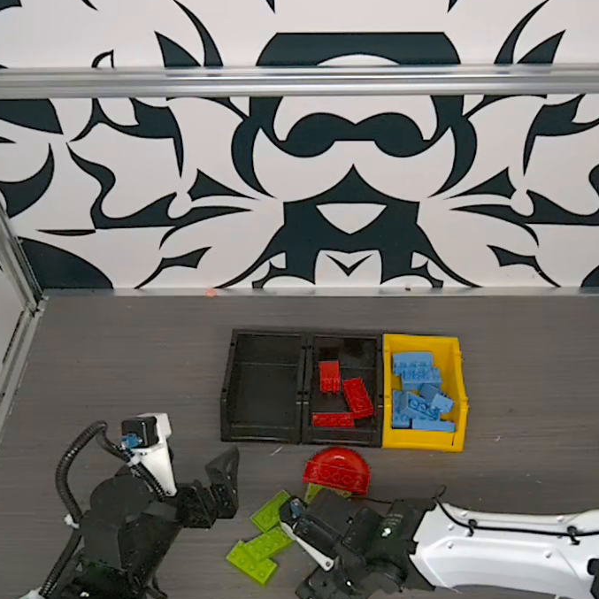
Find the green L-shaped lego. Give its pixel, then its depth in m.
(257, 556), 0.892 m
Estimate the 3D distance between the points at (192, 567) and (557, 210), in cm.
84.3
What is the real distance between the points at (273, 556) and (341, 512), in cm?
24.6
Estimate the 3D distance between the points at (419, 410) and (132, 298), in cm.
58.8
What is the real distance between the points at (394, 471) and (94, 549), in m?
0.49
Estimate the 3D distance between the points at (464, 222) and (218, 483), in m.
0.68
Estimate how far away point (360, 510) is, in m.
0.70
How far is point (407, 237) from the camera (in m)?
1.19
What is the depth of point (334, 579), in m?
0.79
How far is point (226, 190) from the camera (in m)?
1.13
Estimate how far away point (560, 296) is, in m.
1.28
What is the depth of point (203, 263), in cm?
123.5
